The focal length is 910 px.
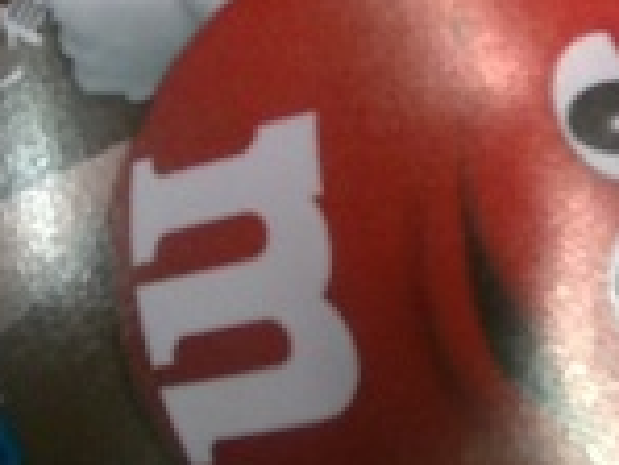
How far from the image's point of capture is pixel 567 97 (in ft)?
0.20

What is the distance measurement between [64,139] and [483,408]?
33 mm

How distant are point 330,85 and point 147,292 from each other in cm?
1.9

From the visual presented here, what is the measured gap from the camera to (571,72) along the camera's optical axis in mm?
62

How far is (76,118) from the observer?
0.06 metres

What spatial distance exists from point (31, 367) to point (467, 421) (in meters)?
0.03

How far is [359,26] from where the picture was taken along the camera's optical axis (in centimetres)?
6.1

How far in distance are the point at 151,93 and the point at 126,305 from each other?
0.56 inches

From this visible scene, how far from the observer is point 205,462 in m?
0.06

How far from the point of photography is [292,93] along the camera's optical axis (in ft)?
0.20

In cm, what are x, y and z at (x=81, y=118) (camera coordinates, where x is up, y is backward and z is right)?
(0.8, -6.1, -1.6)

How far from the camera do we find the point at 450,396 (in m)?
0.06

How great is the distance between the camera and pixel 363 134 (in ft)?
0.20

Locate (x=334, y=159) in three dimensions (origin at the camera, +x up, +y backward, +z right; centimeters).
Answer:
(0.5, -6.1, 0.2)

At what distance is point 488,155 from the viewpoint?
2.40 inches

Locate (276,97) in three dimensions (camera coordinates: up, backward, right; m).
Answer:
(0.009, -0.061, -0.002)
